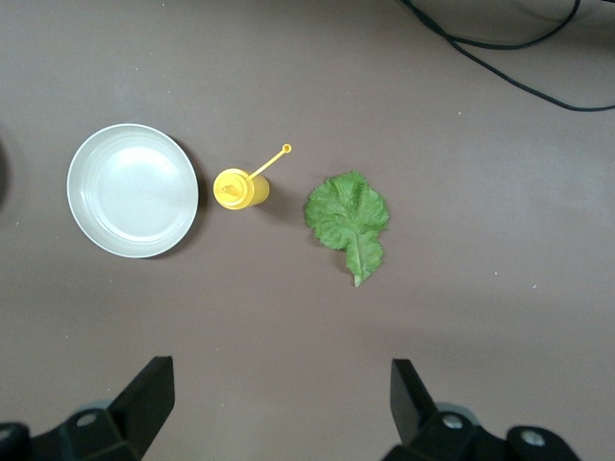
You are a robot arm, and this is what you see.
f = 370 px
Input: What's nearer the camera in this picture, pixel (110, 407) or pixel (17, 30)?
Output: pixel (110, 407)
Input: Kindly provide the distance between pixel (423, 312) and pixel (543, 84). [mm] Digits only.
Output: 380
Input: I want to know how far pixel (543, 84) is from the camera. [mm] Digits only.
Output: 536
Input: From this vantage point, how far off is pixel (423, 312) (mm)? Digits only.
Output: 580
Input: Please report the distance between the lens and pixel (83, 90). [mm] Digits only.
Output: 559
